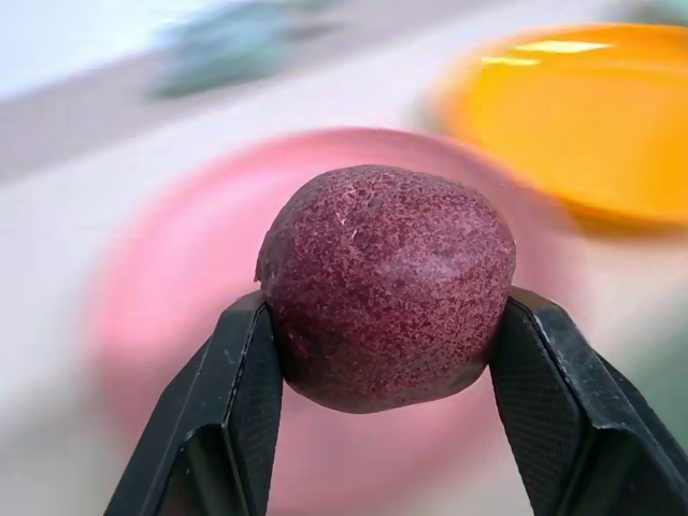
[request] Which has more distance from the camera: point (464, 205) or point (264, 70)? Reply in plain English.
[reply] Point (264, 70) is the more distant one.
[request] Give me the range from the camera to point (328, 256). A rough figure will do. Reply in plain English.
[reply] About 80 mm from the camera.
[request] please estimate depth for point (434, 393)
A rough figure will do. Reply in plain English.
[reply] 86 mm or so.
[request] Estimate how far point (328, 256) lies from point (227, 487) in the physical scene. A rough figure will do. Reply in plain English.
[reply] Approximately 42 mm.
